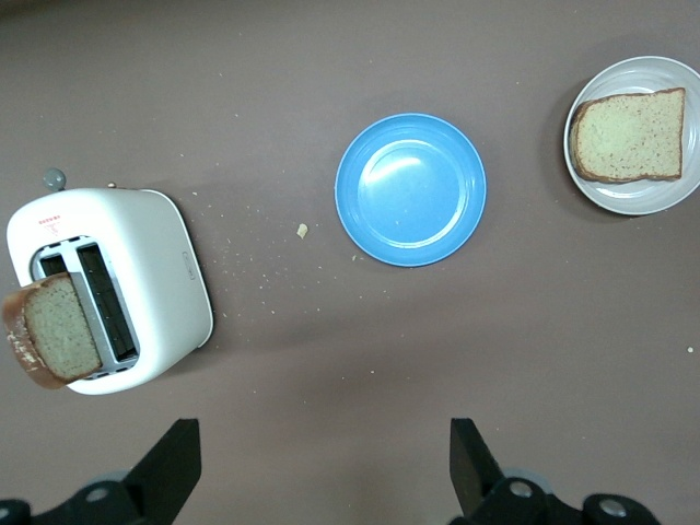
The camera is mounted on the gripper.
### When packing items in order from the camera's right side to its left side, would the gripper be packed after the white toaster?
no

### If you ran np.flipud on the photo, which side would the white toaster appear on, right or left?
left

